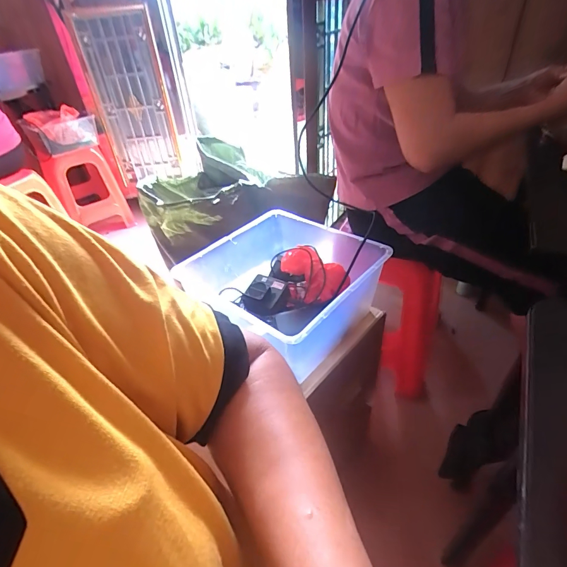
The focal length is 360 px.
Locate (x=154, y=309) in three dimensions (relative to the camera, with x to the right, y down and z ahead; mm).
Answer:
(-76, 15, 215)

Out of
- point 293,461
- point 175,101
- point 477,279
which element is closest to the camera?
point 293,461

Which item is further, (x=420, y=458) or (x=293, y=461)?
(x=420, y=458)

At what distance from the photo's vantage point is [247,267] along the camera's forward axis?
0.830 meters

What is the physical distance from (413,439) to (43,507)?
1.148 m

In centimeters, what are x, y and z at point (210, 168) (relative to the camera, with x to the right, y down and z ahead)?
(-24.3, -38.1, 121.2)

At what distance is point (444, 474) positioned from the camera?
2.632 feet

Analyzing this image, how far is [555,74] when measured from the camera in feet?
2.497

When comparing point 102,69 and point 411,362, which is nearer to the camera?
point 411,362

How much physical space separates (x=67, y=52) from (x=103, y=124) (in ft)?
1.097

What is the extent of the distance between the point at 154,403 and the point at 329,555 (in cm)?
11.9

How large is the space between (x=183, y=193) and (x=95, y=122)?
1.086 metres

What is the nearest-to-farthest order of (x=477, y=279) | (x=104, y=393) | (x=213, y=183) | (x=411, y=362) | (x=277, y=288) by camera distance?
(x=104, y=393), (x=277, y=288), (x=477, y=279), (x=411, y=362), (x=213, y=183)

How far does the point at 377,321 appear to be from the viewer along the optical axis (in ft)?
2.447

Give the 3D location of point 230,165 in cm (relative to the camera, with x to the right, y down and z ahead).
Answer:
(-17.0, -37.7, 116.2)

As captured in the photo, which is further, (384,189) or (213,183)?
(213,183)

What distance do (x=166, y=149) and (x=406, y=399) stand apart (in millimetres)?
1827

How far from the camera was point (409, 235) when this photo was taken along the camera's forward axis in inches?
32.77

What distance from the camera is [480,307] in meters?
1.414

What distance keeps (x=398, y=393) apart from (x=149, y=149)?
1833 mm

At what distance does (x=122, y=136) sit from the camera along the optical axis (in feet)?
6.523

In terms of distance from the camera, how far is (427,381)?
1.086 meters

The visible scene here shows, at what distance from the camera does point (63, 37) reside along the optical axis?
168.7 centimetres
